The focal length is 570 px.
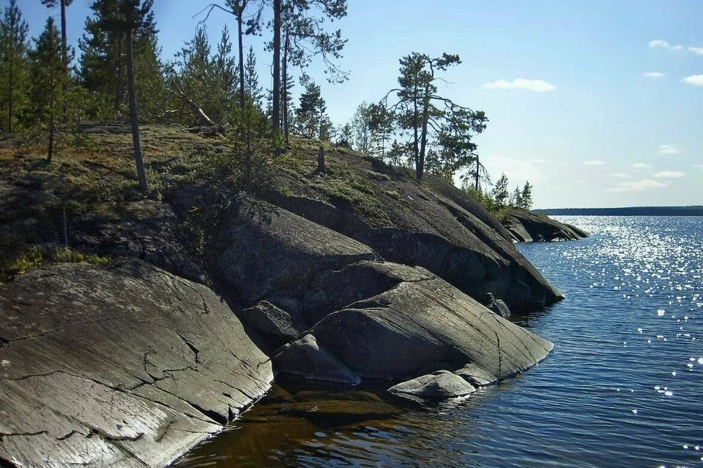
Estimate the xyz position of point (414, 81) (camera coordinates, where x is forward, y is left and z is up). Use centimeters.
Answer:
(4511, -499, 1210)

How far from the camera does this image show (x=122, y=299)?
50.4 feet

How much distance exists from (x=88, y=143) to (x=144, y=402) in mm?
15755

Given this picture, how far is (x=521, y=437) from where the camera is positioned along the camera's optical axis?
13.6m

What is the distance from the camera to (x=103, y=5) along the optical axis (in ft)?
77.1

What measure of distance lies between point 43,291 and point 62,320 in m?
1.20

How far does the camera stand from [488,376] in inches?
712

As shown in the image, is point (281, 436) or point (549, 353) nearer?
point (281, 436)

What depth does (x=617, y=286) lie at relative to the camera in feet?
145

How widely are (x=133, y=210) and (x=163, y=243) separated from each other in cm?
205

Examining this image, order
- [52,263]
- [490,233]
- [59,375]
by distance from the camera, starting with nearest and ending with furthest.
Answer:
[59,375]
[52,263]
[490,233]

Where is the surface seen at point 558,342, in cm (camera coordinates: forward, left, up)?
(2416, -883, -461)

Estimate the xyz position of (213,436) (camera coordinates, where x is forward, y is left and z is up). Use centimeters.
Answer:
(1296, 312, -458)

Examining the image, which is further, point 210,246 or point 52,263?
point 210,246

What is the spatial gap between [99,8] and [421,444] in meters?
21.6

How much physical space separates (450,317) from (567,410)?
5.25 m

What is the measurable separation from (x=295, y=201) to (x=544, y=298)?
1683 centimetres

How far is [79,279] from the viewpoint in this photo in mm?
15240

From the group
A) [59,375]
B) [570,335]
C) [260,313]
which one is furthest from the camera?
[570,335]

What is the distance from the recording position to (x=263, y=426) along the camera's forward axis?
44.8 feet

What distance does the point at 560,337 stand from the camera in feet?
82.4

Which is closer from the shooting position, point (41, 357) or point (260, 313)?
point (41, 357)

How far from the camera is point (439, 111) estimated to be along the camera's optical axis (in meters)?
44.3
